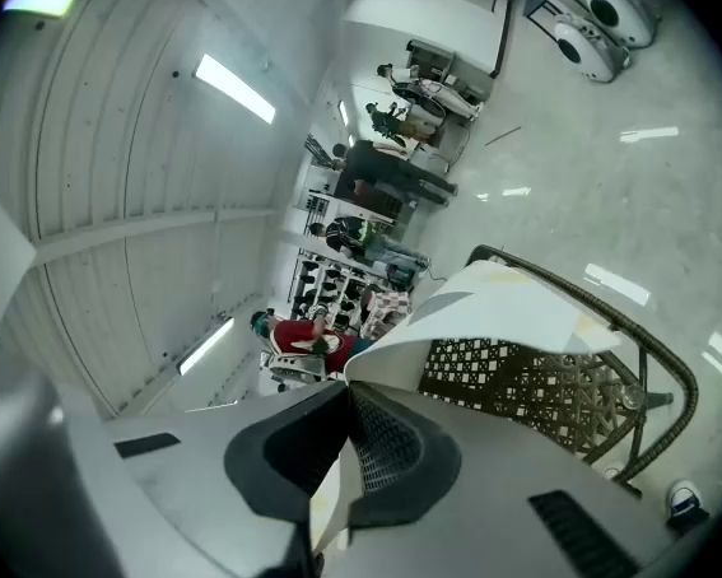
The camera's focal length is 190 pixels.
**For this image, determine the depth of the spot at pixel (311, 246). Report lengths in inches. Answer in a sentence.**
Measured from the camera, the spot at pixel (311, 246) is 145.1 inches away.

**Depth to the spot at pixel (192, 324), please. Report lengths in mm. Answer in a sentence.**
The range from the camera to the spot at pixel (192, 324) is 2284 millimeters.

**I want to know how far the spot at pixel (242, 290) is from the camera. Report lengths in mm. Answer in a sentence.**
In this image, the depth of the spot at pixel (242, 290) is roughly 3577 millimeters.

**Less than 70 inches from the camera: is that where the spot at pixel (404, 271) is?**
no

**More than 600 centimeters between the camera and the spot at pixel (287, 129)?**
no

